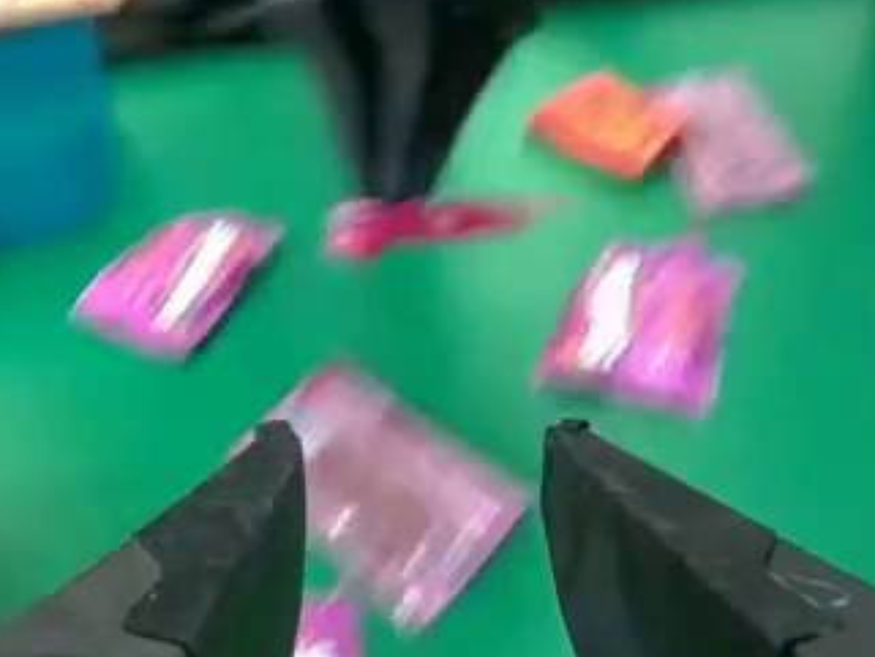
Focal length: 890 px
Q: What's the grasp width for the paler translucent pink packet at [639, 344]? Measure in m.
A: About 0.064 m.
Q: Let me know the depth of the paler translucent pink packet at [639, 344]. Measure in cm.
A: I'd estimate 36.6 cm.
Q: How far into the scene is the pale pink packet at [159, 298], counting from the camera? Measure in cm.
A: Its depth is about 43.2 cm.
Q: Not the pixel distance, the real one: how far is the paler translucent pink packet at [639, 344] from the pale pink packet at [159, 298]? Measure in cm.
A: Close to 22.4 cm.
